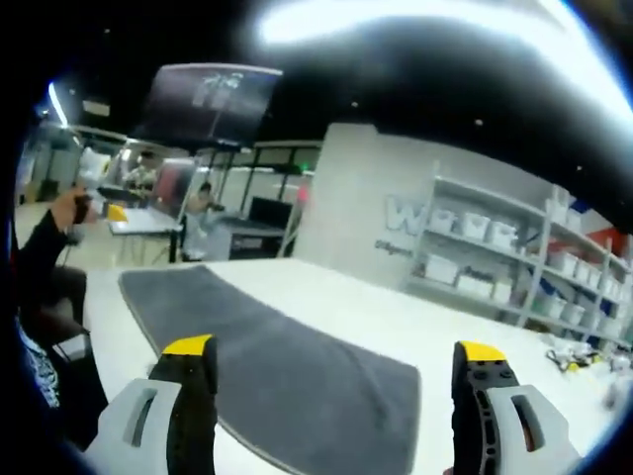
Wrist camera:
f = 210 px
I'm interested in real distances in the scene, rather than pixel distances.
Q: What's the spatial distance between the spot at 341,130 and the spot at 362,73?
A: 114 cm.
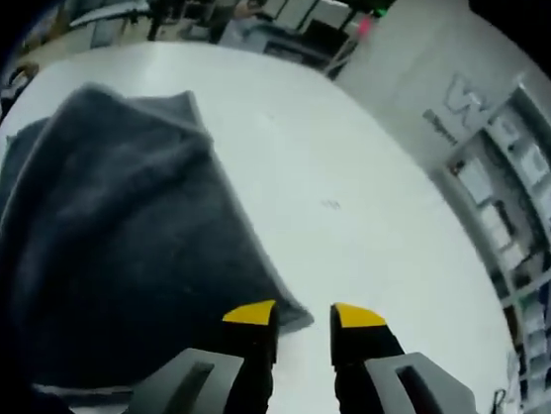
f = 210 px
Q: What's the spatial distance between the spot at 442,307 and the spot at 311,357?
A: 28 cm.
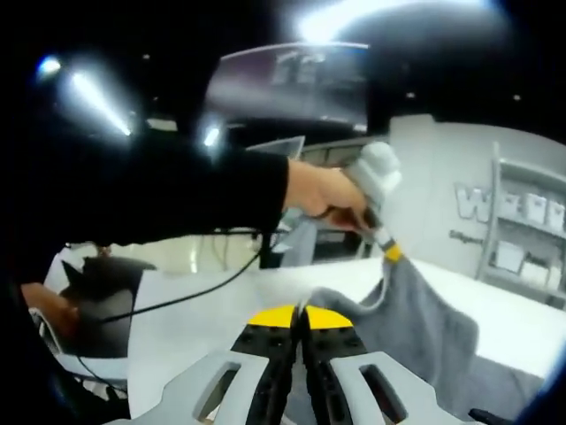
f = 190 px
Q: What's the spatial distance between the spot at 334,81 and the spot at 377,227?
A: 46 cm.
